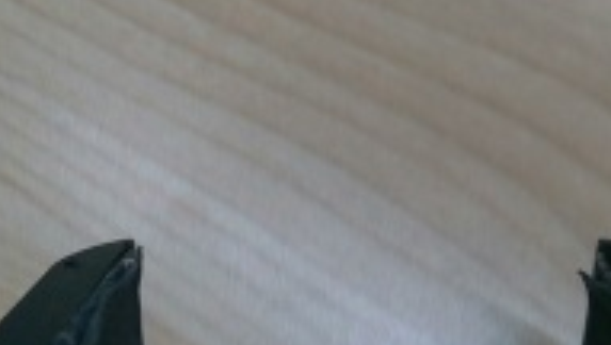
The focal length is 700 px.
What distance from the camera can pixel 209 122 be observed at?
14.4 cm

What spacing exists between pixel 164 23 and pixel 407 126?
0.194 feet

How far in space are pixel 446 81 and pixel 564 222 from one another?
38mm

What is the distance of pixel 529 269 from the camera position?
0.12 metres

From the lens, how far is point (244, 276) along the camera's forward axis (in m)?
0.13

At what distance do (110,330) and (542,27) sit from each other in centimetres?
11.3

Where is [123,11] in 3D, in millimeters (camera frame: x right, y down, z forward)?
(-41, -36, 160)

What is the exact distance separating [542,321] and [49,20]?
0.12 metres

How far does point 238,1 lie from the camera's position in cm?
16.0

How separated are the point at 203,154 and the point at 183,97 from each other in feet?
0.05

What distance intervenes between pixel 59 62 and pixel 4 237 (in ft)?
0.14

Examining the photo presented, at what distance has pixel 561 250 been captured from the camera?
0.12 meters

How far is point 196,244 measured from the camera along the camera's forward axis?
130mm

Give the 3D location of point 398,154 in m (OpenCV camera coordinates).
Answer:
(0.018, -0.003, 0.137)

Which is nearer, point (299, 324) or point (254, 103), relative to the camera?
point (299, 324)

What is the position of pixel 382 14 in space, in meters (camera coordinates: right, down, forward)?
(0.017, -0.034, 0.156)

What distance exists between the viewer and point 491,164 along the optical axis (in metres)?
0.14

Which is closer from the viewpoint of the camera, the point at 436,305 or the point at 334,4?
the point at 436,305

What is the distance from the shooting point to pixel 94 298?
79 millimetres

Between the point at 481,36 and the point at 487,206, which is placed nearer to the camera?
the point at 487,206

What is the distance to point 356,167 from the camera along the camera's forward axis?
13.6 centimetres
